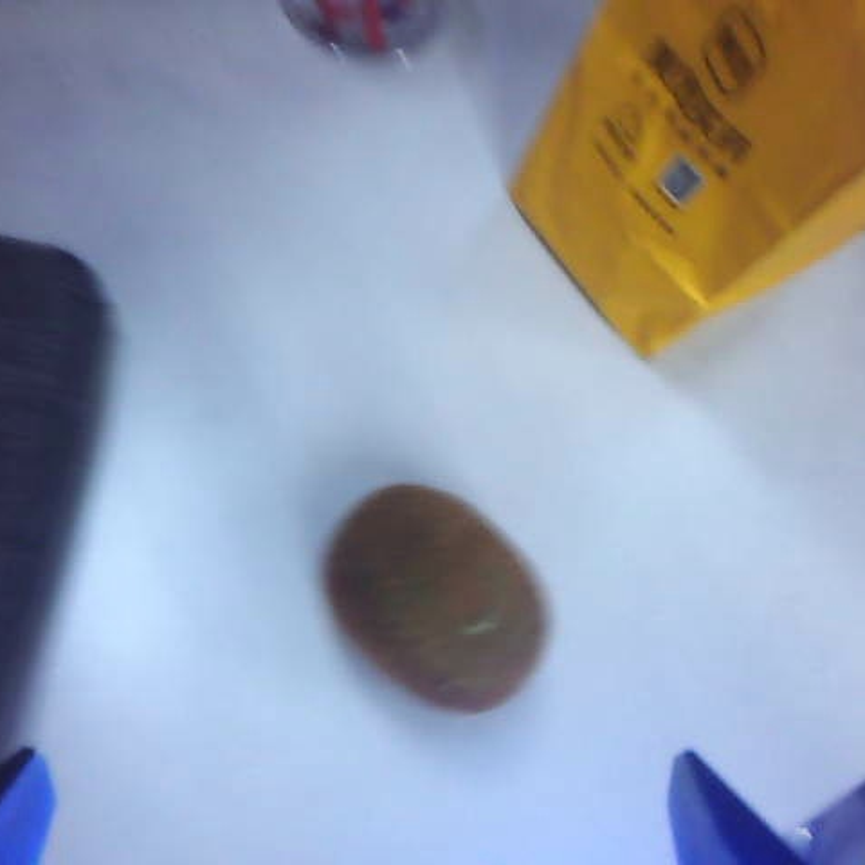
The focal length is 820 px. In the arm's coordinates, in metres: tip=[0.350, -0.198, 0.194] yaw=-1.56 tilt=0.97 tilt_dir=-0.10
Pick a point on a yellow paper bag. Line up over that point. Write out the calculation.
Yellow paper bag: at (721, 139)
Going straight down, the gripper lands at: (304, 806)
Error right in the image ≈ 0.101 m
Error up in the image ≈ 0.178 m
Image right, in the arm's axes = (cos(yaw), sin(yaw)) = (cos(-1.56), sin(-1.56)) = (0.011, -1.000)
Image up, in the arm's axes = (-sin(yaw), cos(yaw)) = (1.000, 0.011)
Move = error right × image right + error up × image up = 0.101 × (0.011, -1.000) + 0.178 × (1.000, 0.011) = (0.179, -0.099) m
Target = tip + move = (0.350, -0.198) + (0.179, -0.099) = (0.529, -0.297) m
Length of the move = √(0.179² + (-0.099)²) = 0.205 m
Lined up before moving (within 0.02 m)? 0.205 ≥ 0.02, so no
